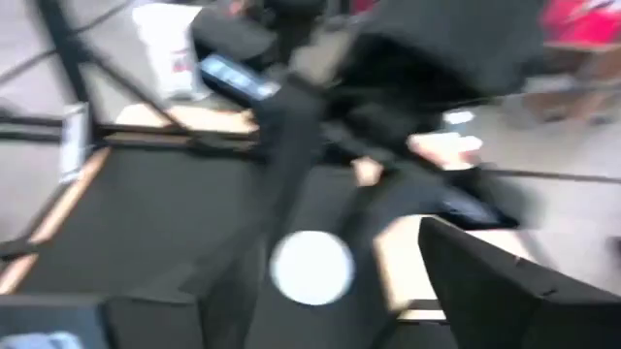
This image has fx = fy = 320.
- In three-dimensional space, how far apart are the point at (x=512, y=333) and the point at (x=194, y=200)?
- 599 millimetres
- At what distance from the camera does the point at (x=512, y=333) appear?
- 63 millimetres
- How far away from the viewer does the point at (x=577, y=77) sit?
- 2719 millimetres
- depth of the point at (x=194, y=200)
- 599 millimetres
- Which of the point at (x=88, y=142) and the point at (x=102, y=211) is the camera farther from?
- the point at (x=88, y=142)
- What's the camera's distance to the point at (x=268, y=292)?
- 484 millimetres
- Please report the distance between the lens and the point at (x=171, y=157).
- 676 millimetres
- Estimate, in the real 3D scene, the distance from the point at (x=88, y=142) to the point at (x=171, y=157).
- 174 millimetres
